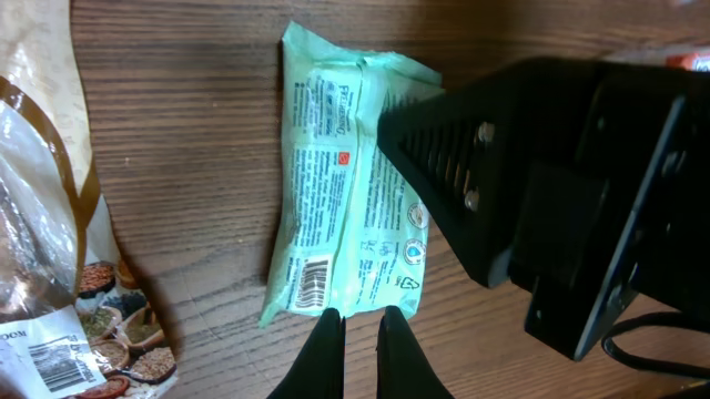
What's the depth of the spot at (20, 24) in this frame, in mm? Reply in plain English.
Answer:
The spot at (20, 24) is at a depth of 119 mm.
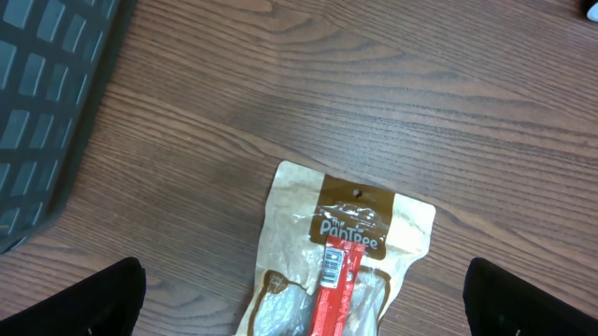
What's the depth of the spot at (35, 189) in this frame, in mm? Reply in plain English.
Answer:
The spot at (35, 189) is at a depth of 228 mm.
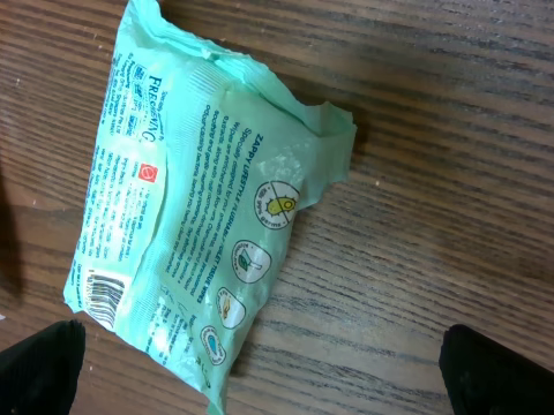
What's the depth of the spot at (200, 258) in this frame, in mm? Reply in plain English.
Answer:
The spot at (200, 258) is at a depth of 111 mm.
